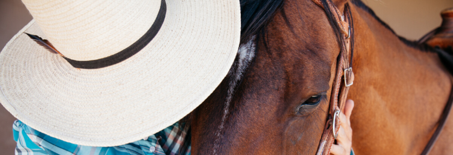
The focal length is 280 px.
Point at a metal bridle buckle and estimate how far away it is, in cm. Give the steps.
Location: (333, 123)
Endpoints: (334, 137), (337, 109)
Size in pixels = √((337 − 334)² + (137 − 109)²) = 28 px
True size ≈ 4.7 cm
Depth = focal length × true size / size in pixels = 280 × 4.7 / 28 = 47.0 cm
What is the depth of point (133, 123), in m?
0.326
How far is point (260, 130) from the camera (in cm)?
38.1
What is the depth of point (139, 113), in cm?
32.8
